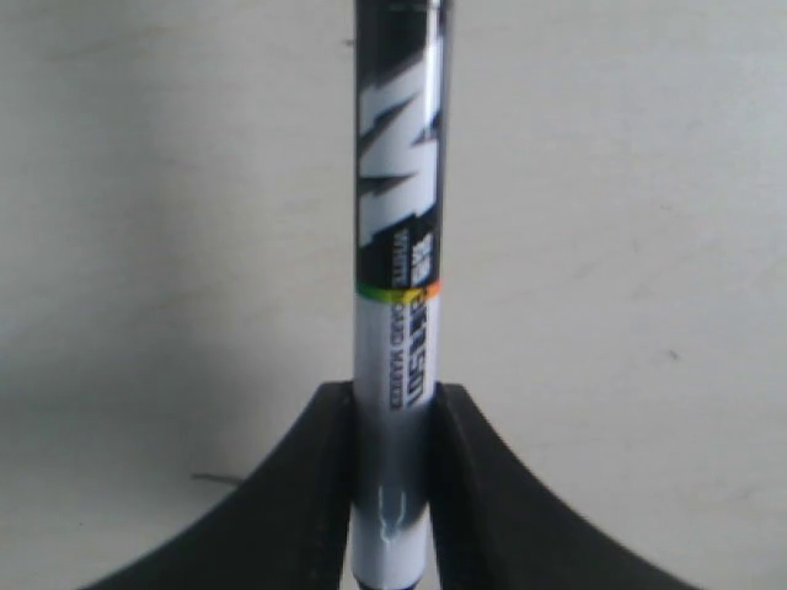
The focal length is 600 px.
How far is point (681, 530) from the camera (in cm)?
16.6
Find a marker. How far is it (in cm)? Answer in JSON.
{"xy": [400, 36], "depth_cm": 8.2}
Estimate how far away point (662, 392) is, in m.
0.15
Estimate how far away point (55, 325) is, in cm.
12.9
